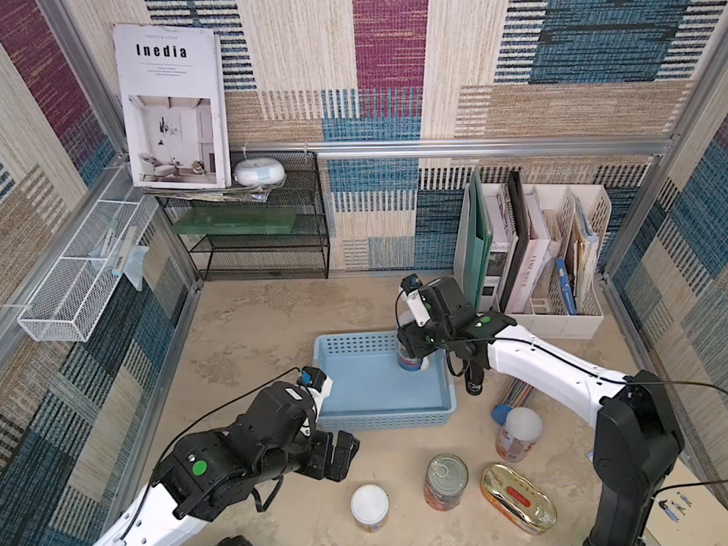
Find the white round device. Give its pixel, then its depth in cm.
(255, 171), 87.0 cm
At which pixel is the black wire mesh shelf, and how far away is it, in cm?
(302, 253), 121.4 cm
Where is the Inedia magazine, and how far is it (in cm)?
(175, 96), 78.3 cm
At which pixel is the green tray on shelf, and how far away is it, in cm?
(256, 220), 103.6 cm
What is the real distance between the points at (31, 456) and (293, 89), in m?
0.80
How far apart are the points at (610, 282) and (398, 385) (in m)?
0.72
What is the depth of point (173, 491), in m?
0.44
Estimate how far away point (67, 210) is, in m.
0.79
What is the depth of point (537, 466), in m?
0.88
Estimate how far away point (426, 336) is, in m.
0.78
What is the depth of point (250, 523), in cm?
82.5
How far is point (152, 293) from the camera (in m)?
1.06
